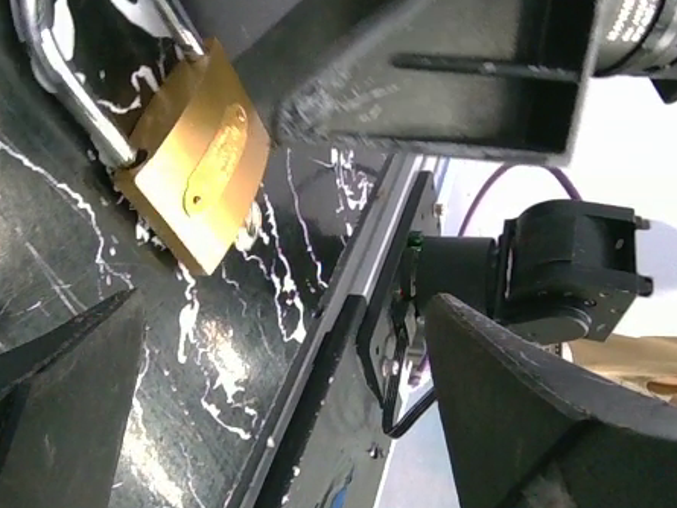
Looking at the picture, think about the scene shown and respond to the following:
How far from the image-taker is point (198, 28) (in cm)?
21.3

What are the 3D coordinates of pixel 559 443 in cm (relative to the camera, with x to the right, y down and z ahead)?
(2.9, 2.5, 8.1)

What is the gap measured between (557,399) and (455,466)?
0.05m

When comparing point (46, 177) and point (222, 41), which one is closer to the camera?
point (46, 177)

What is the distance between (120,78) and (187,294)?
79mm

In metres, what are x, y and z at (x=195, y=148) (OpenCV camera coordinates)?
(-0.046, -0.034, 0.188)

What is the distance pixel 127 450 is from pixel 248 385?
75 mm

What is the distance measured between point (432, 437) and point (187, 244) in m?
0.43

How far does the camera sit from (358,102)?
6.15 inches

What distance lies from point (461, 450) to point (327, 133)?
8.4 centimetres

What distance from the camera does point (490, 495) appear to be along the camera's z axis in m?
0.11

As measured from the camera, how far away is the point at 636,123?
66.1 cm

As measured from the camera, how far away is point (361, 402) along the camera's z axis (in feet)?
1.24

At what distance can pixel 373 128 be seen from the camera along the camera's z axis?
160mm

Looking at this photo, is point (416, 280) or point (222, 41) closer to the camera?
point (222, 41)

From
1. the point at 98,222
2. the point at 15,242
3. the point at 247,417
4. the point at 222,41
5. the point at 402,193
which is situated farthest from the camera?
the point at 402,193

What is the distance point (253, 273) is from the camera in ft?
0.84

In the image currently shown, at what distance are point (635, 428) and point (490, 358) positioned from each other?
0.121 ft

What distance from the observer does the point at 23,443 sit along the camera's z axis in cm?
8.1

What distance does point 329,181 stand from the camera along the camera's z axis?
0.33 meters

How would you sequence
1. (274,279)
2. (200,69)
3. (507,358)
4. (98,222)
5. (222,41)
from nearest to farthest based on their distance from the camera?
1. (507,358)
2. (98,222)
3. (200,69)
4. (222,41)
5. (274,279)

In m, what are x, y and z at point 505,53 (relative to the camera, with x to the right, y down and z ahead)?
(0.046, -0.055, 0.165)

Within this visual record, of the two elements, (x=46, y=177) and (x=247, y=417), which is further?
(x=247, y=417)
